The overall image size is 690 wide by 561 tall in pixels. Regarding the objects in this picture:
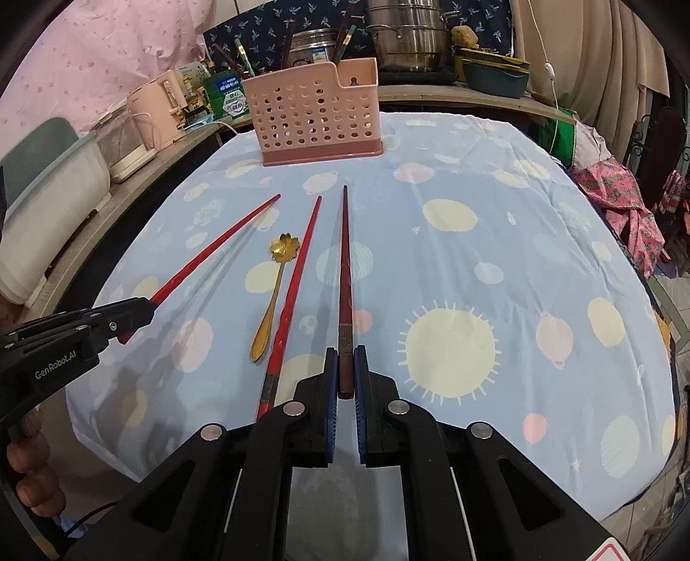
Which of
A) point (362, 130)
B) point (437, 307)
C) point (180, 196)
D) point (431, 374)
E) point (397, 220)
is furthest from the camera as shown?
point (180, 196)

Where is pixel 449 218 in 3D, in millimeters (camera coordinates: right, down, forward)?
(96, -67, 231)

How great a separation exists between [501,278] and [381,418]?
15.9 centimetres

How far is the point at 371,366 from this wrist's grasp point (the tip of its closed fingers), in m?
0.034

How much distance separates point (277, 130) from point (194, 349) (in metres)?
0.310

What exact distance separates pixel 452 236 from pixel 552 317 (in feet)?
0.360

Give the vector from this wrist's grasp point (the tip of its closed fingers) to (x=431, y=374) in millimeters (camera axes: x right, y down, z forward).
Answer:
(50, 14, 20)

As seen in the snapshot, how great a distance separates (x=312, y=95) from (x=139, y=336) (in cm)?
34.5

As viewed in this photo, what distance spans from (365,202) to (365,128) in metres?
0.141

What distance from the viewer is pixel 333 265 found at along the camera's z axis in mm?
214

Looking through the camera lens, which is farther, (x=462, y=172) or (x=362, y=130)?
(x=362, y=130)

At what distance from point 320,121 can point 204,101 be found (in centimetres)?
95.0

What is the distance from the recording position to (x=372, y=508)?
0.104m

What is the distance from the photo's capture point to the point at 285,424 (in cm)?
6.7

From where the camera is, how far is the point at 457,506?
1.52 inches

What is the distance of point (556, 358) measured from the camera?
13.5cm

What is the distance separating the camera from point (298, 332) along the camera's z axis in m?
0.180

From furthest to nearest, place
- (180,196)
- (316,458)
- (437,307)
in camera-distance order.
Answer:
(180,196) > (437,307) > (316,458)

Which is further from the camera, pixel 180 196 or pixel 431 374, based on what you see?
pixel 180 196

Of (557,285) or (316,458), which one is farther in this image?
(557,285)

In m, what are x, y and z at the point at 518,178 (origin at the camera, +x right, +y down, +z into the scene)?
(0.218, -0.143, 0.267)

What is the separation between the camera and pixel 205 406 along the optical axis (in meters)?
0.152

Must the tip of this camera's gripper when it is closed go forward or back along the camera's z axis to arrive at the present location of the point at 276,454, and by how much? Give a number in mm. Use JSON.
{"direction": "back", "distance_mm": 74}

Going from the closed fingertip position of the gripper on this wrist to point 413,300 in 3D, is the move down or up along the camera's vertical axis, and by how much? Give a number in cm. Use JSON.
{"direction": "up", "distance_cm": 2.9}

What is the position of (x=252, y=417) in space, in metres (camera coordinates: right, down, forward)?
(-0.058, 0.079, 0.145)

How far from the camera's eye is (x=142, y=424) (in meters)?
0.142

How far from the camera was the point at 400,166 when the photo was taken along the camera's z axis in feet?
0.986
